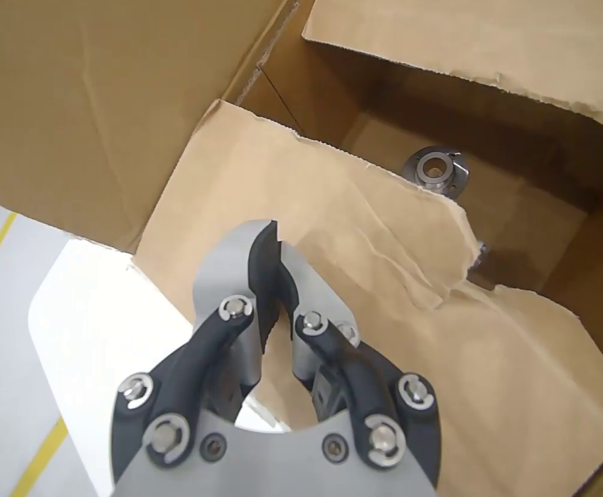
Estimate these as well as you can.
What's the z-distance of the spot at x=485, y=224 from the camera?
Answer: ~0.26 meters
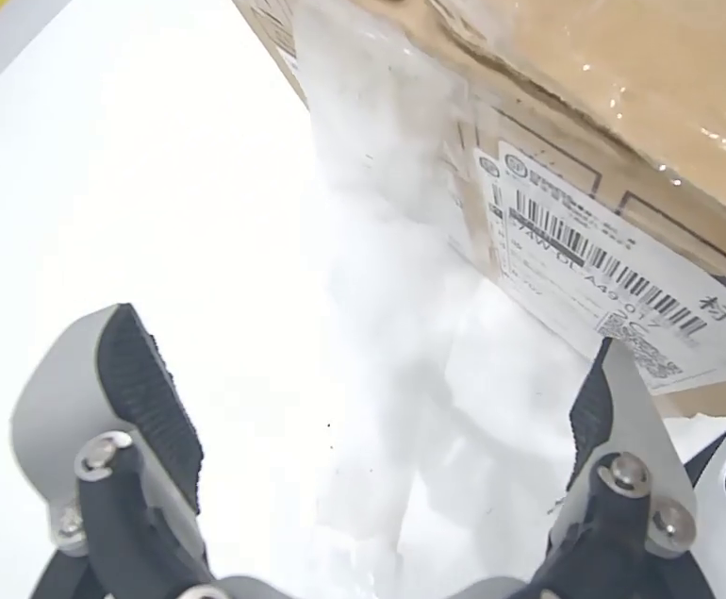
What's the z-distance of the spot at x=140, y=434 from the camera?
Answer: ~0.09 meters
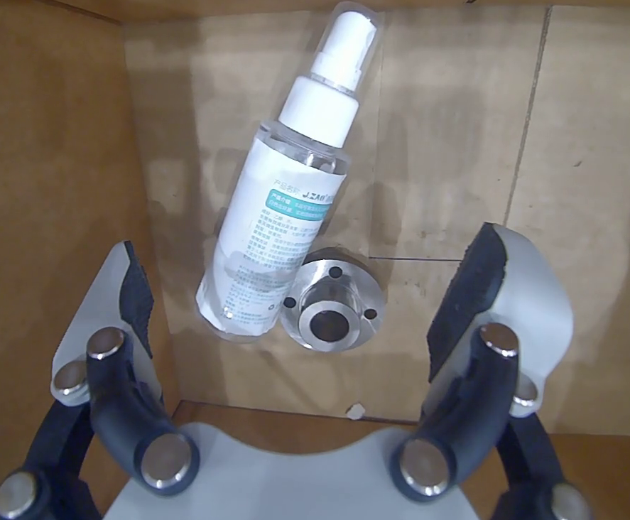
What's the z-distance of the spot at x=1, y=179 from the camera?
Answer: ~0.09 meters
